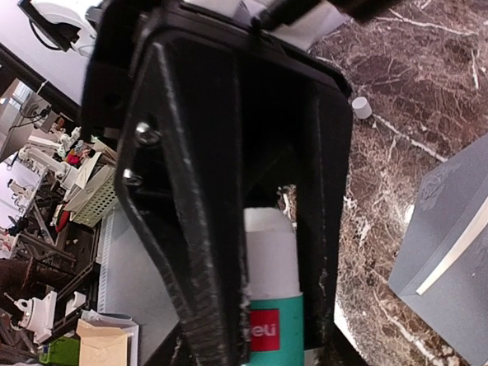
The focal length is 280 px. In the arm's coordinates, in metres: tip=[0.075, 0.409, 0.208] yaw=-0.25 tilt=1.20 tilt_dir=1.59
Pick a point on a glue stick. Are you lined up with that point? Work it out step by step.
Glue stick: pixel (277, 315)
Going straight down, the gripper lands at: (255, 325)
Gap right in the image ≈ 0.028 m
Gap up in the image ≈ -0.004 m
Image right, in the arm's axes = (cos(yaw), sin(yaw)) = (cos(-0.25), sin(-0.25)) = (0.969, -0.247)
Image up, in the arm's axes = (-sin(yaw), cos(yaw)) = (0.247, 0.969)
Move = gap right × image right + gap up × image up = 0.028 × (0.969, -0.247) + (-0.004) × (0.247, 0.969) = (0.026, -0.011) m
New position = tip + move = (0.075, 0.409) + (0.026, -0.011) = (0.101, 0.398) m
Length of the move = √(0.026² + (-0.011)²) = 0.028 m
Lined up (within 0.02 m)? 0.028 ≥ 0.02, so no
